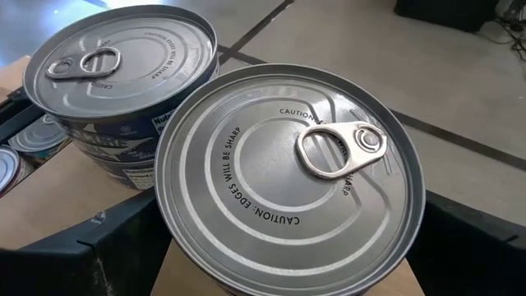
What's the fingertip-to-target distance if the target is the tin at pixel <289, 181>?
2.6 cm
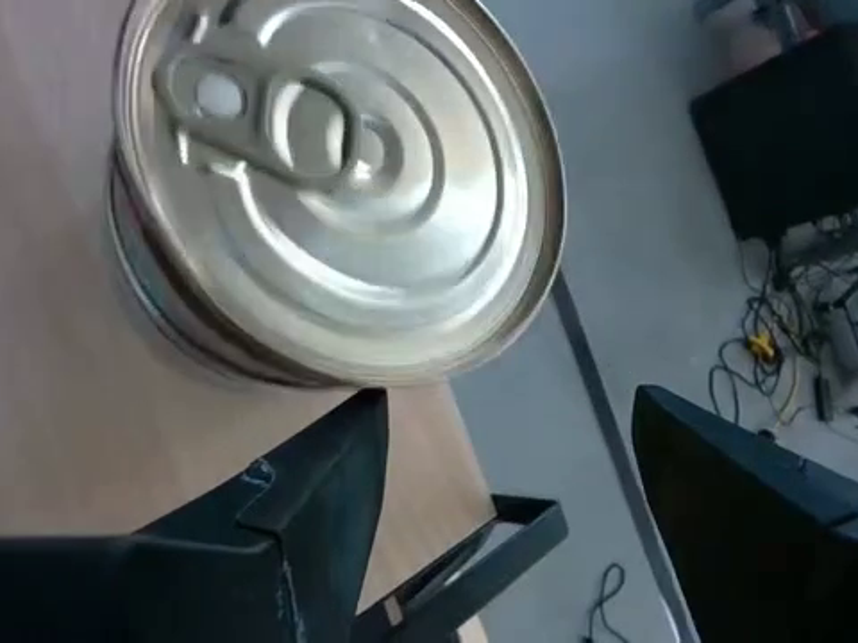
What's the fingertip-to-target distance if the target is the silver tin at pixel <338, 186>?
[A] 5.5 cm [B] 3.4 cm
A
